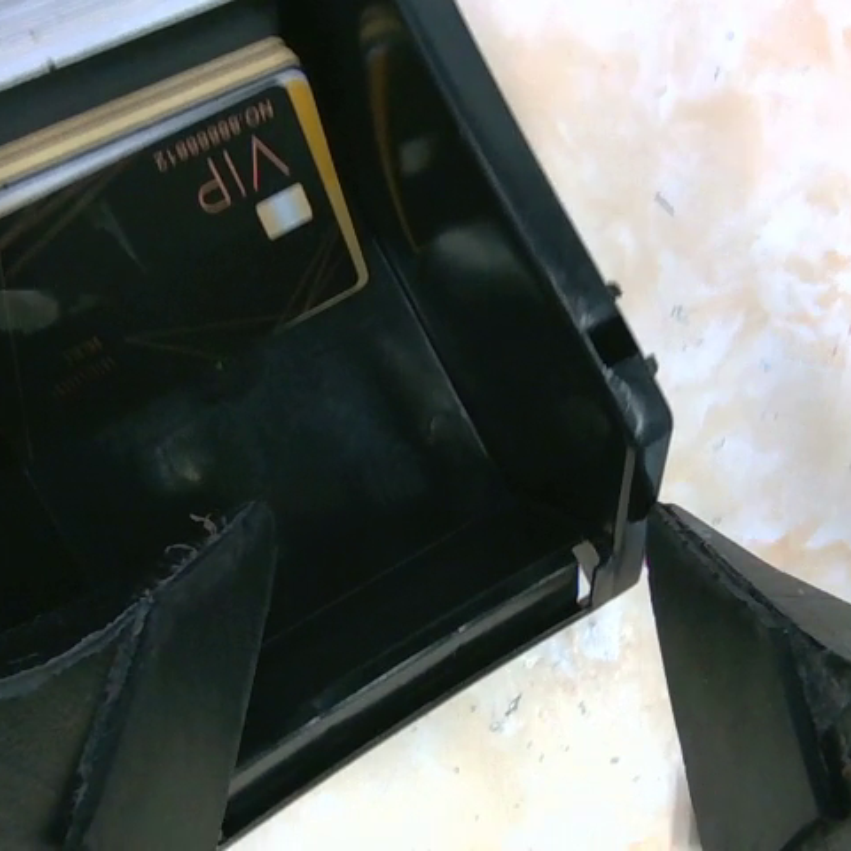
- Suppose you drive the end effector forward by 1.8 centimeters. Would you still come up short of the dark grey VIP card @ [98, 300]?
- yes
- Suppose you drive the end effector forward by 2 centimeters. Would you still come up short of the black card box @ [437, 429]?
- yes
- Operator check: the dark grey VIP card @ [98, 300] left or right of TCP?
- Easy: left.
